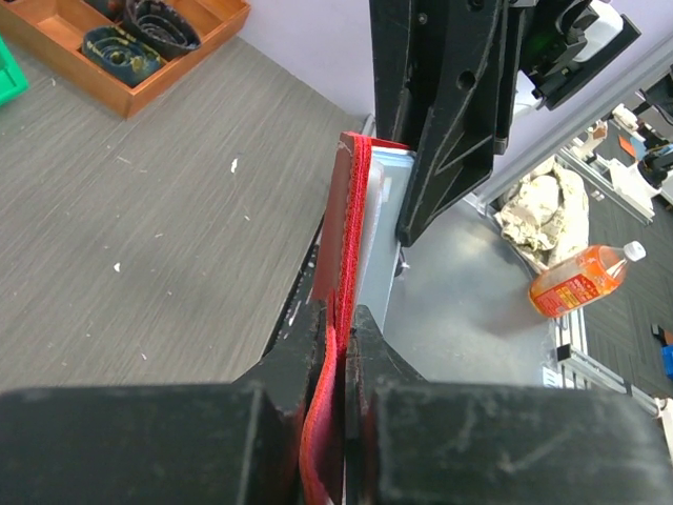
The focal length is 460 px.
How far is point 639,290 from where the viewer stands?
10.516 feet

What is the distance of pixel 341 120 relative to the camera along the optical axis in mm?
852

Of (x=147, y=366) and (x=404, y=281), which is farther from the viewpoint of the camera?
(x=404, y=281)

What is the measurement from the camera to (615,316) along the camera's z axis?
2.844 m

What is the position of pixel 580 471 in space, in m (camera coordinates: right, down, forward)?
(0.016, 0.015, 0.030)

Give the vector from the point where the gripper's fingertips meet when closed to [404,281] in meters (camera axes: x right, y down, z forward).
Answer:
(0.109, 0.027, 0.576)

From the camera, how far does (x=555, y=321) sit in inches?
34.81

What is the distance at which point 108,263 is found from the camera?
0.502 m

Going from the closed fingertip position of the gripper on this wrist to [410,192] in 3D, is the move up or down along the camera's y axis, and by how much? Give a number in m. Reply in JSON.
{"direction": "up", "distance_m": 0.047}

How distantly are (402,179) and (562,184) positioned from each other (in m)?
0.873

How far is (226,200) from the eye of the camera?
0.628 m

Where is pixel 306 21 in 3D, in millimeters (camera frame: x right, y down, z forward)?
(-52, -403, 793)

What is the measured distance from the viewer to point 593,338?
8.454ft

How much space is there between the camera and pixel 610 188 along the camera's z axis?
1.329 metres

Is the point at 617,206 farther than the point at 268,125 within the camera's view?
Yes

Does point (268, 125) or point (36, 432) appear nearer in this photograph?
point (36, 432)

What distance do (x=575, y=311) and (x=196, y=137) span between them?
81.1 centimetres

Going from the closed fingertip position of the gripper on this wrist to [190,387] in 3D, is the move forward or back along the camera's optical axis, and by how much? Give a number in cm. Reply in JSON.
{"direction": "back", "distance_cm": 11.6}

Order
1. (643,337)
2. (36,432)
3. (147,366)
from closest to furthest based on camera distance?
(36,432) → (147,366) → (643,337)

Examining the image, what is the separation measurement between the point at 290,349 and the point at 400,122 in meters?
0.158

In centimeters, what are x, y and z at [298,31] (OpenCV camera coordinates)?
(-6.8, -39.3, 80.7)

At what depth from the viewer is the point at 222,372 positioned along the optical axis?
50.6 centimetres

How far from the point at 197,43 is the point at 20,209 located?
0.345 m

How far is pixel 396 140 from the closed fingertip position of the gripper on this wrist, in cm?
11.1

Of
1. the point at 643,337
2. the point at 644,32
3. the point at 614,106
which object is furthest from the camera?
the point at 643,337

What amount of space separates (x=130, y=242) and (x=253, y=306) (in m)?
0.162

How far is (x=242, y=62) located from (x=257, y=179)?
0.255 meters
